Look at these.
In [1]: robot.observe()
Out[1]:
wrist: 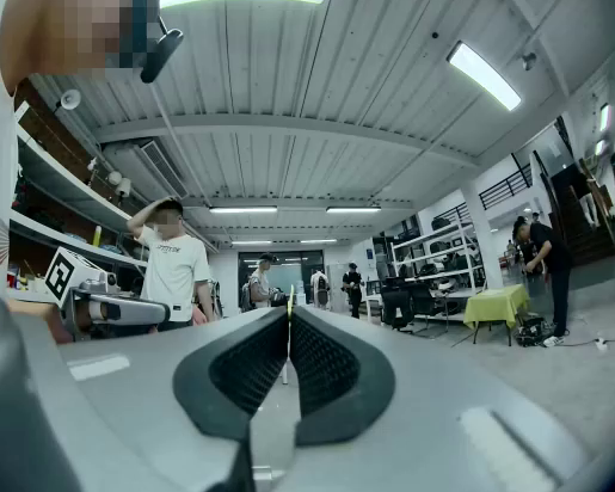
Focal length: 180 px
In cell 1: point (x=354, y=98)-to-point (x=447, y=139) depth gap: 0.59 m
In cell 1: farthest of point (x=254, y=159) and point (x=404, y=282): point (x=404, y=282)
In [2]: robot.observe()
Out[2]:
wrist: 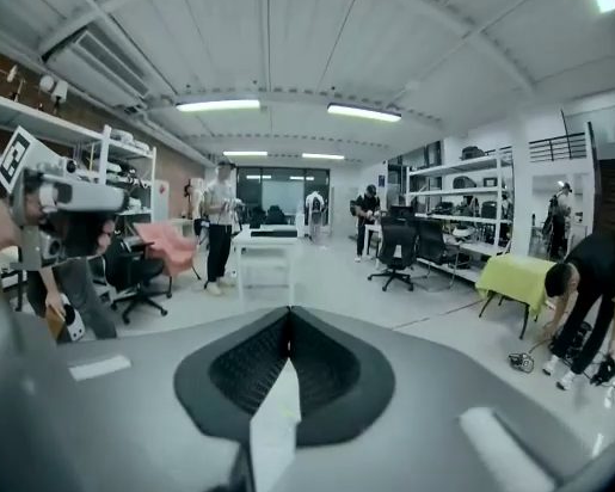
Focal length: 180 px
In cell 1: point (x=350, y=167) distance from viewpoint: 2.75 m
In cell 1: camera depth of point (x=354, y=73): 1.22 m
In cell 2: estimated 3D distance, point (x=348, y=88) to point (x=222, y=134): 3.12 m
